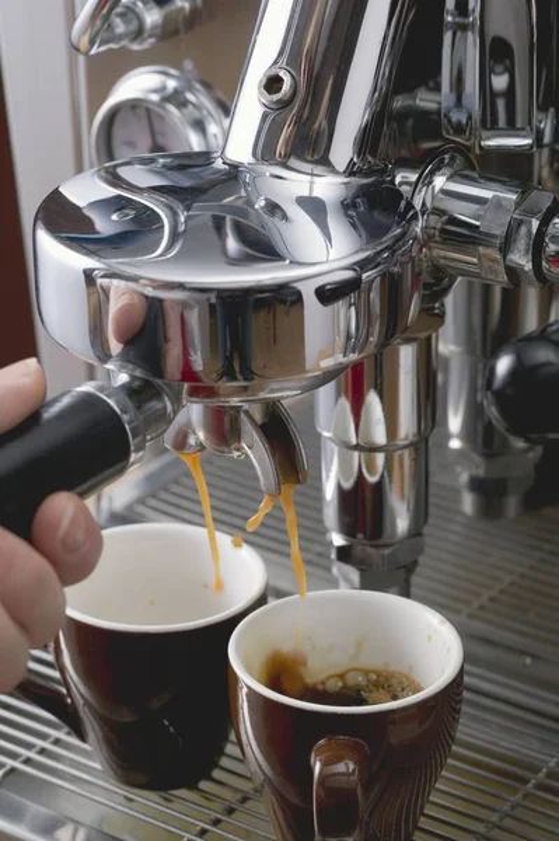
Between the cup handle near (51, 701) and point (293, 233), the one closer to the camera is point (293, 233).
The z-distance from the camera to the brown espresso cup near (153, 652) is 23.7 inches.
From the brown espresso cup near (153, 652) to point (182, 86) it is 7.3 inches.
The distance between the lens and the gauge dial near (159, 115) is 26.2 inches.
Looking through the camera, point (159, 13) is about 25.6 inches away.
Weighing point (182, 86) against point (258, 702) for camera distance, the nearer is point (258, 702).
